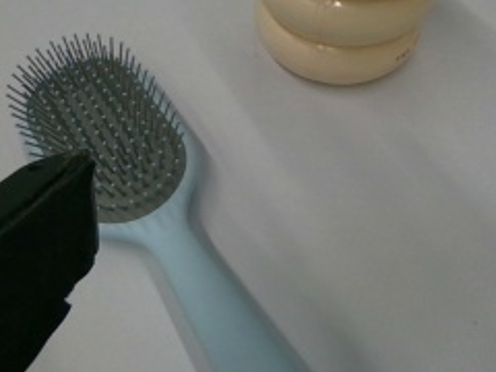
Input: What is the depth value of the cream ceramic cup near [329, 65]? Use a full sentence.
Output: The cream ceramic cup near [329, 65] lies at roughly 25 cm from the camera.
